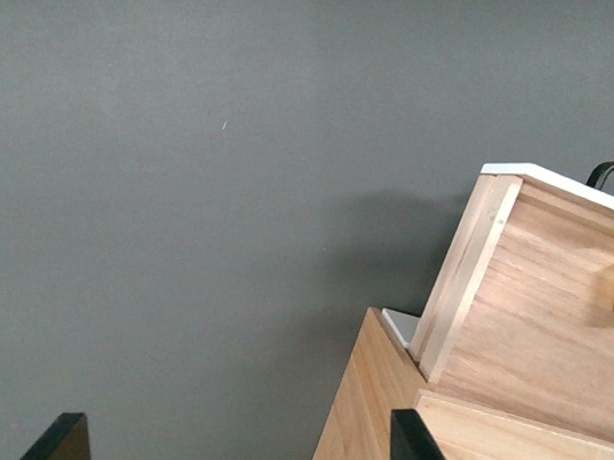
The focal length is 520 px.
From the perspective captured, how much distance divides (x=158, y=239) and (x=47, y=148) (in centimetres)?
15.0

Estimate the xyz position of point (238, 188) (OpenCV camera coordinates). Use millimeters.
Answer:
(-74, -44, 554)

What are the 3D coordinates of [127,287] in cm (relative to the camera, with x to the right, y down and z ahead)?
(-20.1, 6.4, 56.6)

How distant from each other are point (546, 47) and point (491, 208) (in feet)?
0.780

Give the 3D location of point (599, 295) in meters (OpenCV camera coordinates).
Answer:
(0.263, 0.059, 0.477)

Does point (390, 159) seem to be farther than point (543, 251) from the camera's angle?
Yes

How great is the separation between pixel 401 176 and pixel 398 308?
149 mm

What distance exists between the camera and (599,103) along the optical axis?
561 millimetres

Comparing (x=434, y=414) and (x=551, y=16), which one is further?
(x=551, y=16)

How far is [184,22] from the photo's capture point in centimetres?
52.1

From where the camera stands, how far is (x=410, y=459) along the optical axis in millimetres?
129

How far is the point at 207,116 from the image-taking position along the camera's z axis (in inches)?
21.22

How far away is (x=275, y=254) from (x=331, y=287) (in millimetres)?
73

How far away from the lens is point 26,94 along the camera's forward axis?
52.3 centimetres

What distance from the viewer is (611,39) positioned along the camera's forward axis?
1.805 ft

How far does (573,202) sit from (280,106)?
287 mm

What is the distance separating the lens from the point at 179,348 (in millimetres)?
583

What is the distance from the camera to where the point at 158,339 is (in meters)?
0.579

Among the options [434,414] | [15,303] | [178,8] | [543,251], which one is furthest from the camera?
[15,303]

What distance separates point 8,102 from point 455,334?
19.36 inches

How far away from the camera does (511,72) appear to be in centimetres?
55.0

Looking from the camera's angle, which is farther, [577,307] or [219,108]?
[219,108]

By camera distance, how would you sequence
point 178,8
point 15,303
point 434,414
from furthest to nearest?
point 15,303 > point 178,8 > point 434,414
